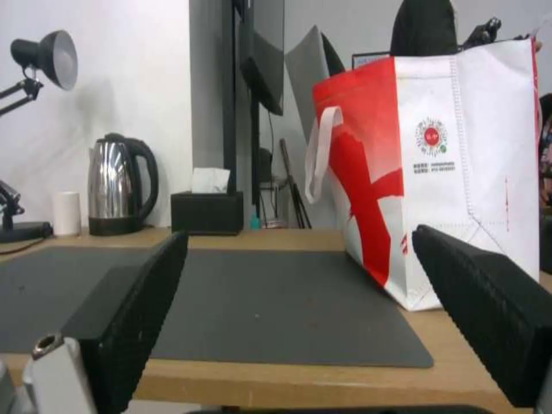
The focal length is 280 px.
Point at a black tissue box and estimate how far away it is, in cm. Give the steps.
Pixel: (202, 214)
Opposite edges: (171, 213), (243, 213)
Size in pixels = 243 - 171 = 72 px
Physical size ≈ 21.4 cm
Depth = focal length · physical size / size in pixels = 280 · 21.4 / 72 = 83.2 cm
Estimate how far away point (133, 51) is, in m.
0.913
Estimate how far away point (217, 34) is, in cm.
110.6
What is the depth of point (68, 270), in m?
0.565
